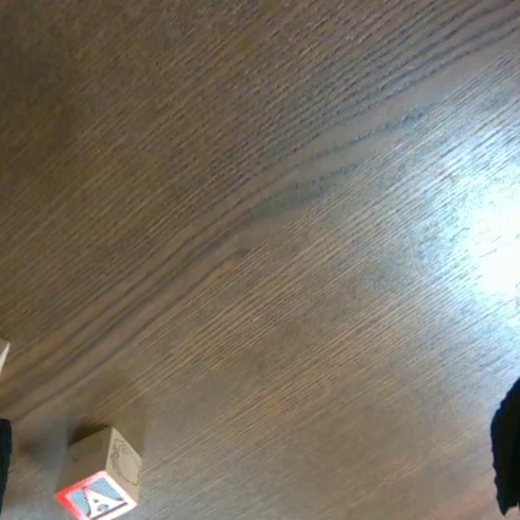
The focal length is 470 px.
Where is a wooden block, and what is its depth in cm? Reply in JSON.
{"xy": [97, 486], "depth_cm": 22.3}
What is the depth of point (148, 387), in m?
0.241
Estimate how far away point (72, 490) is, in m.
0.223
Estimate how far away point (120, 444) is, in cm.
24.4
